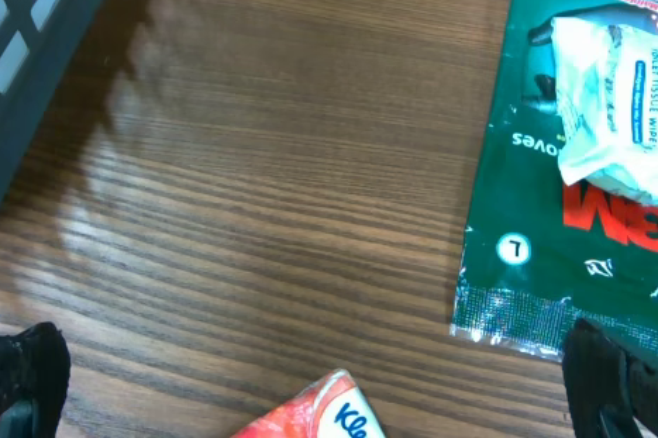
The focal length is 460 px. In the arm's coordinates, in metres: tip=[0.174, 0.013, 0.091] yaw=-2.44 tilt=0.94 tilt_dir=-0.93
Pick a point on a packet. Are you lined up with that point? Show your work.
Packet: at (576, 254)
Where the gripper would land if it went straight down: (304, 382)
Error right in the picture: about 0.128 m
Error up in the picture: about 0.059 m
Picture right, in the arm's axes = (cos(yaw), sin(yaw)) = (cos(-2.44), sin(-2.44)) = (-0.764, -0.645)
Picture up, in the arm's axes = (-sin(yaw), cos(yaw)) = (0.645, -0.764)
Move = error right * picture right + error up * picture up = 0.128 * (-0.764, -0.645) + 0.059 * (0.645, -0.764) = (-0.060, -0.128) m
New position = tip + move = (0.174, 0.013) + (-0.060, -0.128) = (0.114, -0.115) m
Distance to move = sqrt((-0.060)^2 + (-0.128)^2) = 0.141 m
Lined up (within 0.02 m)? 0.141 >= 0.02, so no
